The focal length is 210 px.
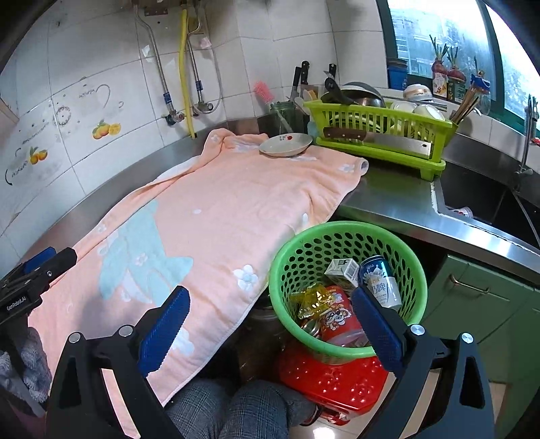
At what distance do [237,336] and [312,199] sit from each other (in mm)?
670

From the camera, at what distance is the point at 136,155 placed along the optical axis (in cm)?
55.4

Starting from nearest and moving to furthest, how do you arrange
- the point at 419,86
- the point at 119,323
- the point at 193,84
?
the point at 119,323 → the point at 419,86 → the point at 193,84

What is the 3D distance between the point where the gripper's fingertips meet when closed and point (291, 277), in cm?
27.6

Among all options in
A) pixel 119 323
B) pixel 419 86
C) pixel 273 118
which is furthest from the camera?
pixel 273 118

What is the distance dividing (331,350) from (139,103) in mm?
803

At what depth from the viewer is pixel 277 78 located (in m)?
0.75

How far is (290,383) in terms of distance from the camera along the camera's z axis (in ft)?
1.26

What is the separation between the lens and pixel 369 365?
0.38 metres

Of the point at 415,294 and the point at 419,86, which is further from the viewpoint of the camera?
the point at 419,86

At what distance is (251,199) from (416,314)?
15.35 inches

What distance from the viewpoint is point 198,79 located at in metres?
0.59

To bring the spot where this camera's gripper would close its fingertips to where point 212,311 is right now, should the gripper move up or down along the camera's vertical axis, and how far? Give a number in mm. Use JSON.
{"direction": "down", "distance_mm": 75}

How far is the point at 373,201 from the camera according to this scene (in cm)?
40.0

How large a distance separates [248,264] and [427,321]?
0.55m

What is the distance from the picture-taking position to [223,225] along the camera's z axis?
0.40 metres

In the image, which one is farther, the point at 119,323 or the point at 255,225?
the point at 255,225

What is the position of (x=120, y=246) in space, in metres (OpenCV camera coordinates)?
(-0.353, 0.040, 0.404)

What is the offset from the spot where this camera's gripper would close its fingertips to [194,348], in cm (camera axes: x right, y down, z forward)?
(-10.0, 12.1, 10.2)

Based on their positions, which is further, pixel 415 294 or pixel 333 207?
pixel 333 207

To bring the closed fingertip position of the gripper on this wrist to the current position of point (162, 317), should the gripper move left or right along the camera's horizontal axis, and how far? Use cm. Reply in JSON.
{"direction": "left", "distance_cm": 4.8}

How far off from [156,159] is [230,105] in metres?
0.39

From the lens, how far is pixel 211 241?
0.37 meters

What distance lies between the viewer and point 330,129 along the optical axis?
506 millimetres

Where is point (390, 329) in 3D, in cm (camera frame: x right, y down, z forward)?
(5.0, 4.1, 6.8)

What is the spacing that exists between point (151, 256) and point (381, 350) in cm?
40.6

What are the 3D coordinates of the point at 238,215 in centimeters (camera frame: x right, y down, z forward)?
(-6.1, -2.9, 41.6)
